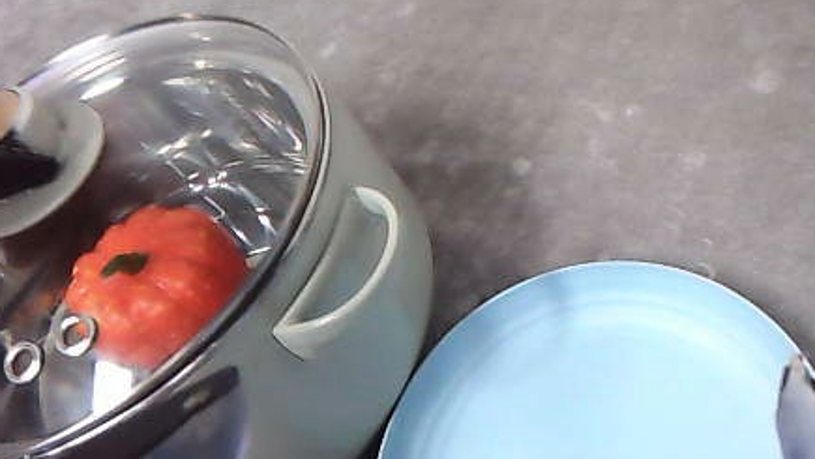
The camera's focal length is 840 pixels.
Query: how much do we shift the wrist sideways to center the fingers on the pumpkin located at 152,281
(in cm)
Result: Left: 16.0 centimetres.
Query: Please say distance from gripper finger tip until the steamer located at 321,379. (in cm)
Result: About 23.1 centimetres.
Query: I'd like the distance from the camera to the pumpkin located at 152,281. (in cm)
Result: About 37.7 centimetres.
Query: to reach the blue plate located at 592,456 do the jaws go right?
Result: Yep.
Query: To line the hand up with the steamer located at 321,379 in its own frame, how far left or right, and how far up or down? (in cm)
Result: Left: 7.8 centimetres, down: 11.2 centimetres.
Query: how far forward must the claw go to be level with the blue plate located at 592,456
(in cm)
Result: About 20.1 centimetres.
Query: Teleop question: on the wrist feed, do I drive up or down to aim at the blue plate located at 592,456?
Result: Down.
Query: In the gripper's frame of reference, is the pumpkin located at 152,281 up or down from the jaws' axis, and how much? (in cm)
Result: Down: 8.7 centimetres.
